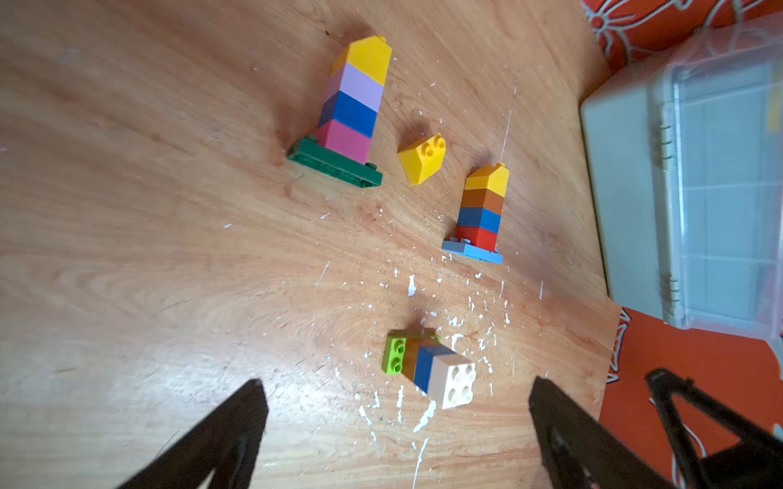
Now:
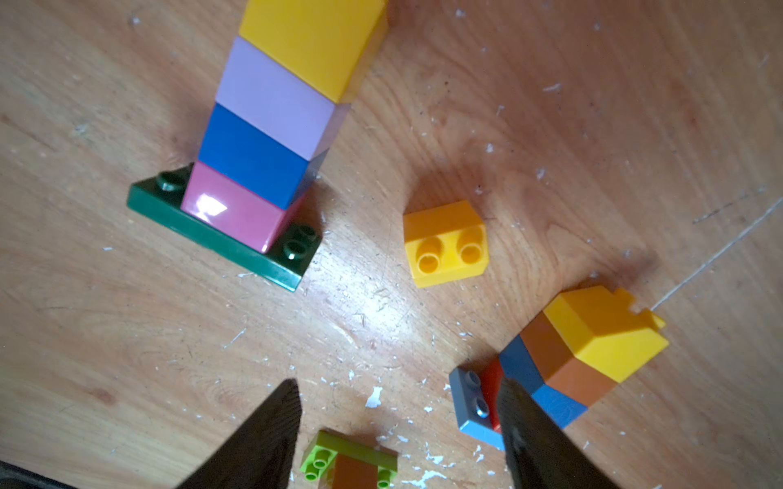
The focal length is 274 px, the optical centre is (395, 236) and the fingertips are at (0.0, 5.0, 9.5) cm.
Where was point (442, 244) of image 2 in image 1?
[428, 145]
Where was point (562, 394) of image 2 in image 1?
[490, 212]
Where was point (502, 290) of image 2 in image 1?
[446, 184]
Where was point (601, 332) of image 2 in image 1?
[490, 173]
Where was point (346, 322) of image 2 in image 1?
[385, 231]
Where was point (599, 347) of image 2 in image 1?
[492, 179]
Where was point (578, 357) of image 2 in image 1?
[488, 188]
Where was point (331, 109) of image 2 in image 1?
[381, 88]
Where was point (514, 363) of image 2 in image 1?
[465, 218]
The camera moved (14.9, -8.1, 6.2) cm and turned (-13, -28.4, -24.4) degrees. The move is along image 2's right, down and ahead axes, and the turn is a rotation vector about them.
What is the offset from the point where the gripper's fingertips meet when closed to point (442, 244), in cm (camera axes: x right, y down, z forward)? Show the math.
In image 1: (428, 145)
Lens distortion: small
Without the rotation = (428, 145) rotated by (13, 28.4, 24.4) degrees = (672, 100)
Parallax in x = 672 - 442 = 230 px
Pixels from centre = 672 - 395 = 277 px
Depth = (focal length * move right - pixels from centre * move ahead) / parallax = (274 * 14.9 - 277 * 6.2) / 230 = (4082.6 - 1717.4) / 230 = 2365.2 / 230 = 10.3 cm
Right of the camera = (x - centre x) * depth / focal length = (442 - 395) * 10.3 / 274 = 1.8 cm
Down from the camera = (y - centre y) * depth / focal length = (244 - 236) * 10.3 / 274 = 0.3 cm
Offset = (right, down, depth) - fingertips = (1.8, 0.3, 10.3) - (0.0, 5.0, 9.5) = (1.8, -4.7, 0.8) cm
Between the fingers? no
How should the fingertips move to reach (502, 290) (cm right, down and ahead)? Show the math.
In image 1: (446, 184)
Lens distortion: small
Without the rotation = (446, 184) rotated by (13, 28.4, 24.4) degrees = (667, 163)
Parallax in x = 667 - 502 = 165 px
Pixels from centre = 667 - 395 = 272 px
Depth = (focal length * move right - pixels from centre * move ahead) / parallax = (274 * 14.9 - 272 * 6.2) / 165 = (4082.6 - 1686.4) / 165 = 2396.2 / 165 = 14.5 cm
Right of the camera: about 5.7 cm
Down from the camera: about 2.7 cm
Offset = (right, down, depth) - fingertips = (5.7, 2.7, 14.5) - (0.0, 5.0, 9.5) = (5.7, -2.3, 5.0) cm
Between the fingers? no
